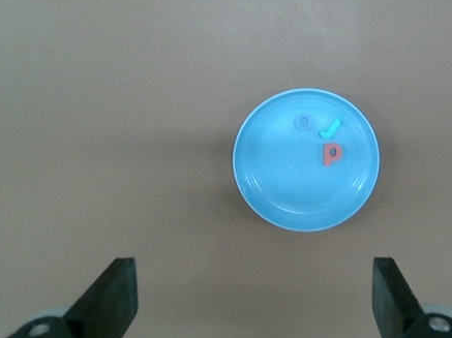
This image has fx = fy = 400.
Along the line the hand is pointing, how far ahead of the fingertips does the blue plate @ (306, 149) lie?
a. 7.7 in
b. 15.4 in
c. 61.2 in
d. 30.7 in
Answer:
b
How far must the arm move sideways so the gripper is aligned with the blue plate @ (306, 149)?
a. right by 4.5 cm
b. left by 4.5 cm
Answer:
a
